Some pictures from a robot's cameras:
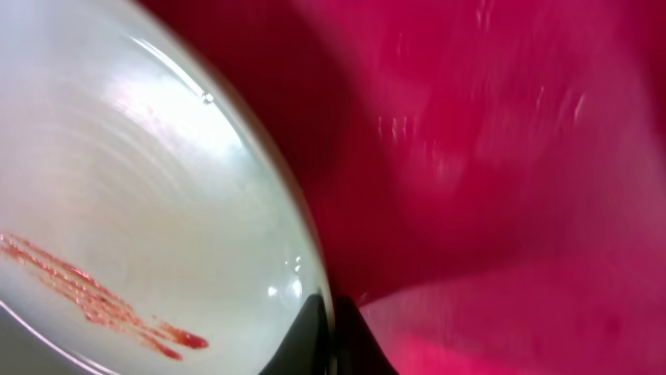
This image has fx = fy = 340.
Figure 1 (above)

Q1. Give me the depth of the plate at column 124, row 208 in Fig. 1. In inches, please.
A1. about 4.3 in

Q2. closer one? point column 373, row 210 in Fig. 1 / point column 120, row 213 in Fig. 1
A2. point column 373, row 210 in Fig. 1

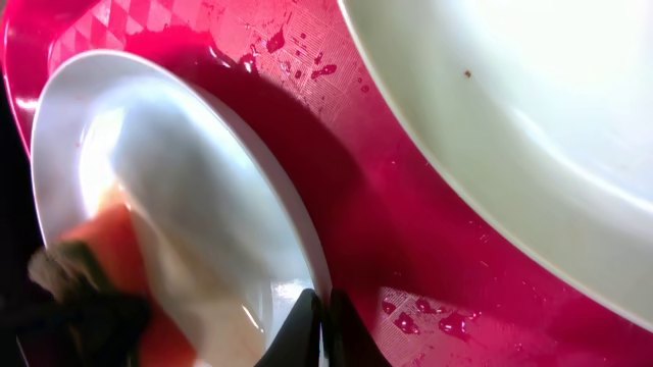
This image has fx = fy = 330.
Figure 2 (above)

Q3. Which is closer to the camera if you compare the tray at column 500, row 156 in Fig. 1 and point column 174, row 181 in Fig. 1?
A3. the tray at column 500, row 156 in Fig. 1

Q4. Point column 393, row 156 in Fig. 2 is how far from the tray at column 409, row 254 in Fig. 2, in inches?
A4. about 1.1 in

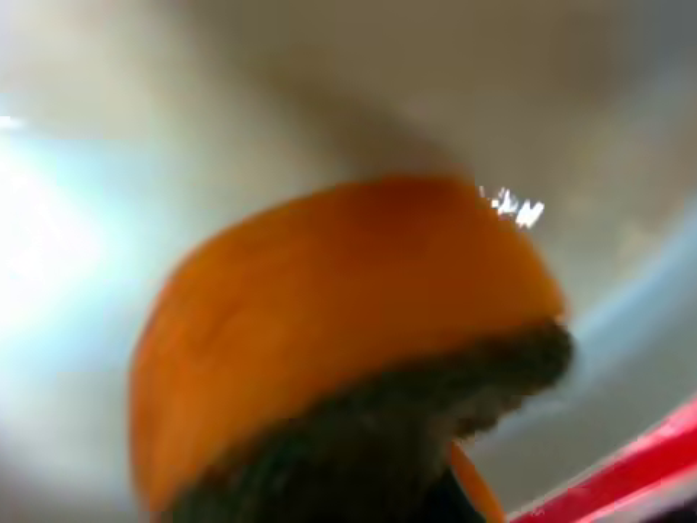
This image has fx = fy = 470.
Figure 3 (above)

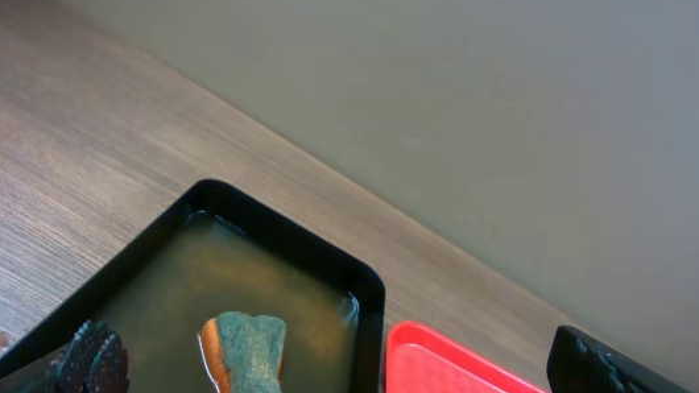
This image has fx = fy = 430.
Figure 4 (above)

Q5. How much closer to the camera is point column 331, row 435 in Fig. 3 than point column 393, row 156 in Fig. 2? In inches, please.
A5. 1.0 in

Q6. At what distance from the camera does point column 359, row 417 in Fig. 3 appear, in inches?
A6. about 2.6 in

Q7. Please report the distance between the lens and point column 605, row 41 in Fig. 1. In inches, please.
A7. about 2.4 in

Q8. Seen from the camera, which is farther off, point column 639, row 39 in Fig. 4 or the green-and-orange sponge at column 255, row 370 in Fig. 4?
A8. point column 639, row 39 in Fig. 4

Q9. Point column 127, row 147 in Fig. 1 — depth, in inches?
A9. about 3.9 in

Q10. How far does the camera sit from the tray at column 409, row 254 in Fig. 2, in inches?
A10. about 3.8 in

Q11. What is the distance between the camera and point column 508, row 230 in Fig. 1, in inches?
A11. about 3.3 in

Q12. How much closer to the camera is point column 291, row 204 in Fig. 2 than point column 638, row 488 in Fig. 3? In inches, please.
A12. 4.5 in

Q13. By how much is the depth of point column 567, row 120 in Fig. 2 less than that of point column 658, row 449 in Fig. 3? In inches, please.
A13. 5.7 in

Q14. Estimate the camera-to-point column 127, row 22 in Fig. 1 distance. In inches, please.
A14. about 3.3 in

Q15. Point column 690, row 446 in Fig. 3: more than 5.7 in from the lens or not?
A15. yes

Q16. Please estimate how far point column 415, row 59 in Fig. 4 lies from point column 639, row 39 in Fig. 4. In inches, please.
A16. about 10.2 in

